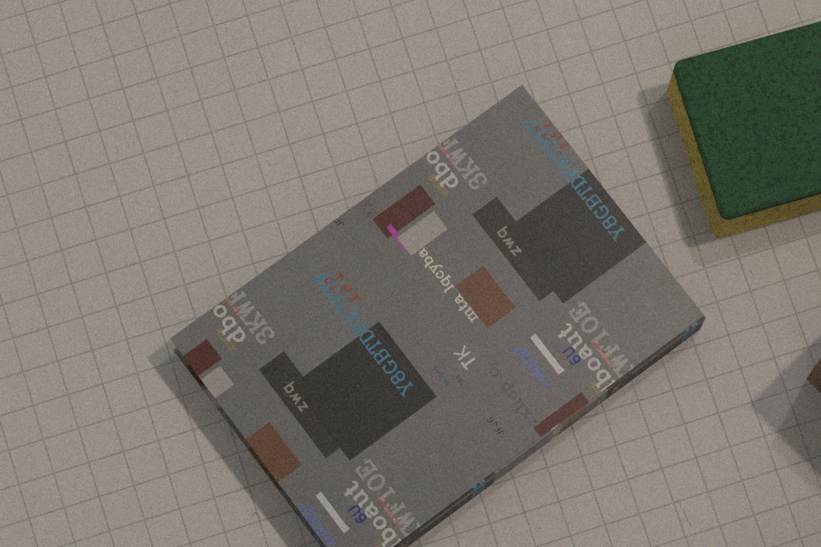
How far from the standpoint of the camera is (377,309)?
50.93 inches

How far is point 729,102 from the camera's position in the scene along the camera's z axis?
1301 millimetres

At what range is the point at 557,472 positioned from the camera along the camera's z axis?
1.303 m

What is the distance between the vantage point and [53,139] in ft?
4.372

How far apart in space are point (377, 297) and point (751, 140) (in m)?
0.165

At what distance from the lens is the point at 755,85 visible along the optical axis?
1.303 m

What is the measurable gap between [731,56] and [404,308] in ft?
0.554

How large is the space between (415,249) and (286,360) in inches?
2.75

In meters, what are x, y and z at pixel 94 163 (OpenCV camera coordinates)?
(-0.132, -0.046, 1.331)

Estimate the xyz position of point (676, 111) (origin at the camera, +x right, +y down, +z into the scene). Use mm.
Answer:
(111, -67, 1329)

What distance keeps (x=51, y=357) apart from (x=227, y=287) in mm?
78

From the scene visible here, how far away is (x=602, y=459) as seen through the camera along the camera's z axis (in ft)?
4.280

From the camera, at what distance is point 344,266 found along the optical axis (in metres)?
1.298

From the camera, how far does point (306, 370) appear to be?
4.224ft

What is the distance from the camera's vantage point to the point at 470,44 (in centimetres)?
134.5

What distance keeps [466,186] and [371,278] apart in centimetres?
5.5

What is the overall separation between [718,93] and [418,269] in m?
0.142

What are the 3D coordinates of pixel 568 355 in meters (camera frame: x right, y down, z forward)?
(0.064, 0.033, 1.290)
